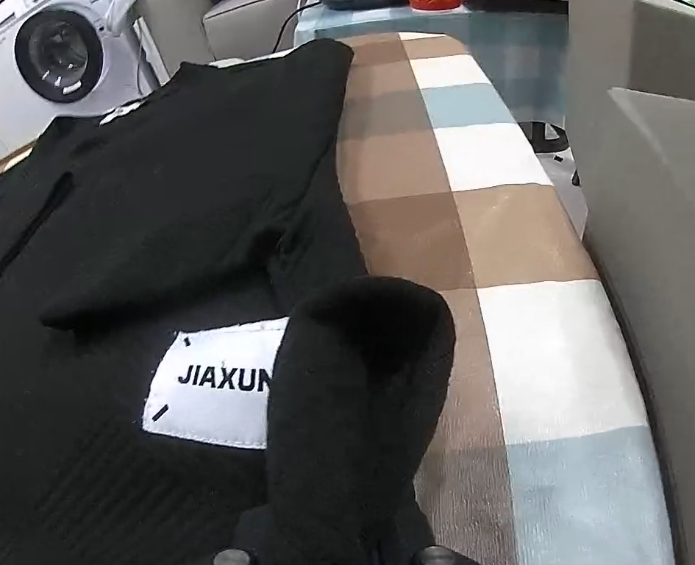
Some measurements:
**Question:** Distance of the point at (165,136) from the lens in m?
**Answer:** 0.325 meters

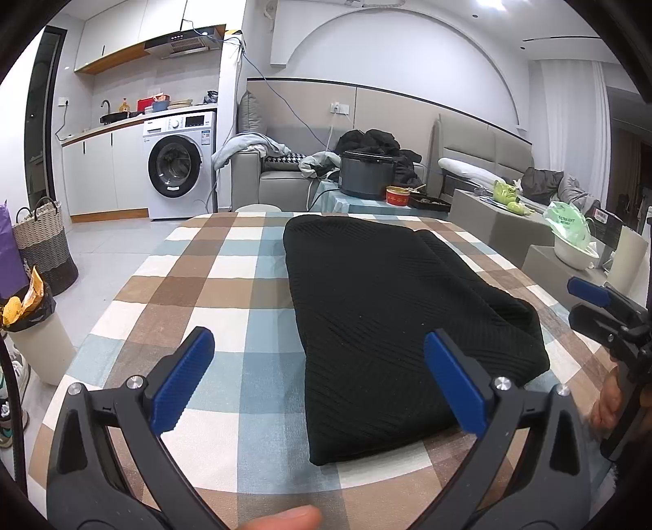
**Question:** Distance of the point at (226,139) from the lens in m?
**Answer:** 1.788 meters

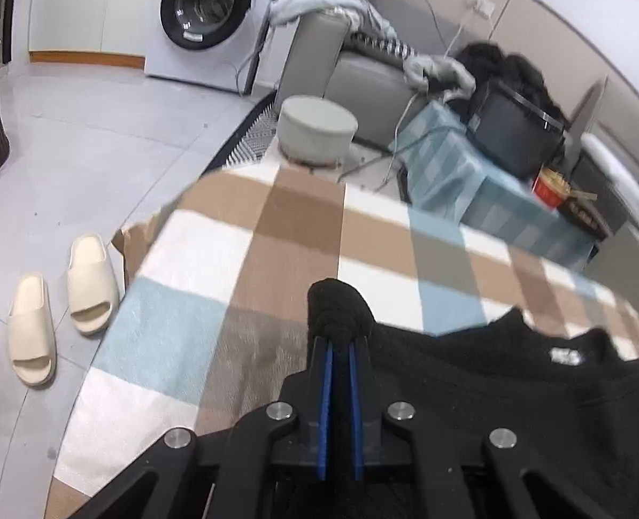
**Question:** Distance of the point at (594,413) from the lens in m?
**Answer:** 0.186 meters

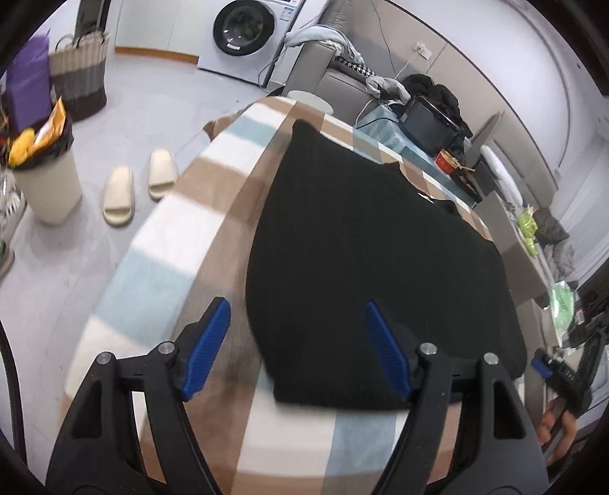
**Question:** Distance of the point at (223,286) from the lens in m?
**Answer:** 0.190 meters

